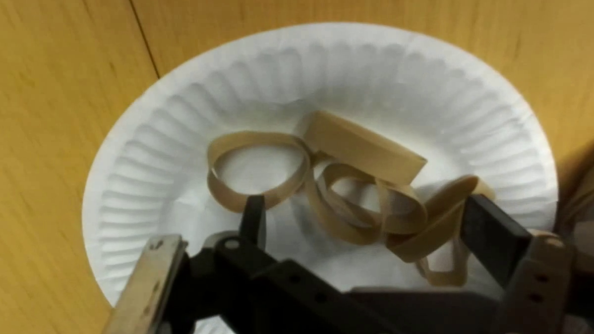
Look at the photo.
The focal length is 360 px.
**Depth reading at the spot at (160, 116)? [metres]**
~0.149 metres.

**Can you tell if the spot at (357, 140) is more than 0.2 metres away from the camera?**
No.

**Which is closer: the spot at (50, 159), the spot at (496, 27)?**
The spot at (496, 27).

